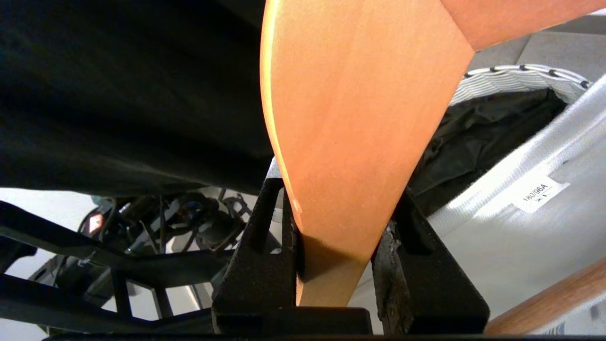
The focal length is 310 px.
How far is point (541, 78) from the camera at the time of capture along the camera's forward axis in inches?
16.49

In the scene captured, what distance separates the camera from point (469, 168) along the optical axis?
1.639 ft

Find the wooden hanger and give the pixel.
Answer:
[360,119]

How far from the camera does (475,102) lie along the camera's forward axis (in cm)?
51.6

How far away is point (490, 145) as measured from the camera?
491 mm

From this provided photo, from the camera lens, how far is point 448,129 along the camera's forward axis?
0.536 m
